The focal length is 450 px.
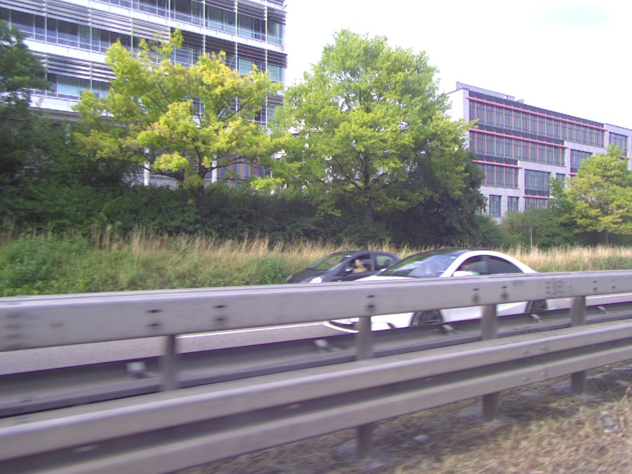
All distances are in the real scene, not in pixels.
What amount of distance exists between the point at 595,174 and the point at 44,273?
4537 centimetres

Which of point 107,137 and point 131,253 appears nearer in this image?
point 131,253

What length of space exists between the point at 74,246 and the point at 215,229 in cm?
757

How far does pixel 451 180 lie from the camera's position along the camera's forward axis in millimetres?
28646

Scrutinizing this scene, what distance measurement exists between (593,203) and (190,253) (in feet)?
138

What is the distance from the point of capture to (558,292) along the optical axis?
4024 millimetres

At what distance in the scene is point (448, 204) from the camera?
1238 inches

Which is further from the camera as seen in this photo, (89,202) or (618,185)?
(618,185)

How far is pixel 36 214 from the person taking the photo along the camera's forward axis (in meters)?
19.5

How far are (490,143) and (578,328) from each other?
54.9m

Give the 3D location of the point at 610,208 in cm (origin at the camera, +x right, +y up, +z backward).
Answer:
(2613, 241, -4127)

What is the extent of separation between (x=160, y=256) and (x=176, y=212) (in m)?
5.06

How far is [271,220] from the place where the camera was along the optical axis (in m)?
24.2

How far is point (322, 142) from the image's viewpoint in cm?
2276

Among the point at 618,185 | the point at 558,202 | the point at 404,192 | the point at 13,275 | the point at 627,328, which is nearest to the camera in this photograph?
the point at 627,328

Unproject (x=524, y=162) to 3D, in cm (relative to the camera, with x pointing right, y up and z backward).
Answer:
(2601, 894, -5756)

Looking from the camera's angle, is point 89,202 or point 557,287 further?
point 89,202

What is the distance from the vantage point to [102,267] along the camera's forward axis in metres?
14.0

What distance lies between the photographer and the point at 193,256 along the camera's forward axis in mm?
15918

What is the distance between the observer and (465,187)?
33873 mm

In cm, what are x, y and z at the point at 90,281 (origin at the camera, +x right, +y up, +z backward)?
(-682, -129, -1337)

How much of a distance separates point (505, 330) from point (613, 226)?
147 ft

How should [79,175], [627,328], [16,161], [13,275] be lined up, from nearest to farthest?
[627,328] < [13,275] < [16,161] < [79,175]
